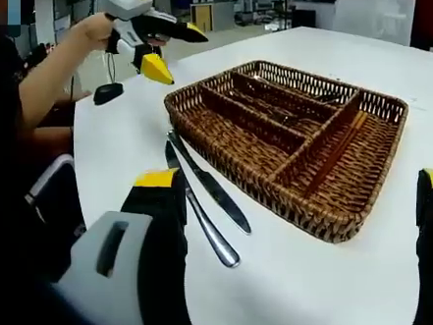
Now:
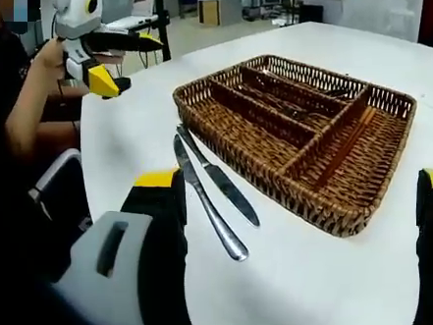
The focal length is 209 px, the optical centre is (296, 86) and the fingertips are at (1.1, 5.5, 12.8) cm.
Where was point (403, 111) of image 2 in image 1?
[394, 115]
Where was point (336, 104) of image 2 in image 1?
[327, 109]
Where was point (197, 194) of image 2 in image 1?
[189, 200]
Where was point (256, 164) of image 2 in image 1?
[247, 170]
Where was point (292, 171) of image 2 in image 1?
[282, 177]
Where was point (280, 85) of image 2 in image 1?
[271, 91]
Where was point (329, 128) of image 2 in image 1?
[320, 133]
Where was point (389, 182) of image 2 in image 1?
[380, 187]
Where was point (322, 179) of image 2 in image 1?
[313, 185]
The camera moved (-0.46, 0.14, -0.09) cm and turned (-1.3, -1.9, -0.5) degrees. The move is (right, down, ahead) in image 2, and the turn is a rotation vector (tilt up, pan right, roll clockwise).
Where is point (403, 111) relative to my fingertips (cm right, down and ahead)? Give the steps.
Match in image 1: (394, 115)
Lens distortion: too large to triangulate
Depth ≈ 33.0 cm
Right of the camera ≈ 18.7 cm
Down from the camera ≈ 4.5 cm
From the fingertips = (right, down, depth) - fingertips = (18.7, 4.5, 33.0) - (1.1, 5.5, 12.8) = (17.6, -1.0, 20.2) cm
Between the fingers? no
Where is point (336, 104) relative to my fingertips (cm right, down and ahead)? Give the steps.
Match in image 1: (327, 109)
Lens distortion: small
Without the rotation = (327, 109) rotated by (1.3, 1.9, 0.5) degrees = (334, 105)
Disparity in x = 334 - 336 = -2 px, too small to triangulate
Depth ≈ 32.0 cm
Right of the camera ≈ 6.3 cm
Down from the camera ≈ 2.9 cm
From the fingertips = (right, down, depth) - fingertips = (6.3, 2.9, 32.0) - (1.1, 5.5, 12.8) = (5.2, -2.6, 19.2) cm
Between the fingers? no
